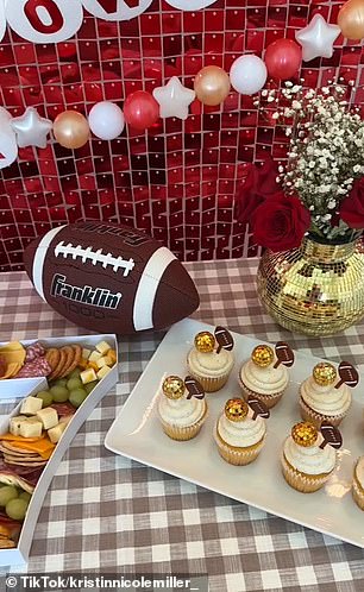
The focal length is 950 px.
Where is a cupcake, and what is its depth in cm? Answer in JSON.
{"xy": [307, 458], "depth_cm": 120.6}
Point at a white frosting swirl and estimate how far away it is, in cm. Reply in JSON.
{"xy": [326, 397], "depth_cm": 128.1}
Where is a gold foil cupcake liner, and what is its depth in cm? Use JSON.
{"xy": [302, 478], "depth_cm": 121.4}
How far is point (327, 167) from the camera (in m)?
1.250
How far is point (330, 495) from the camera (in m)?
1.237
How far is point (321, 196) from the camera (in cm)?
127.6
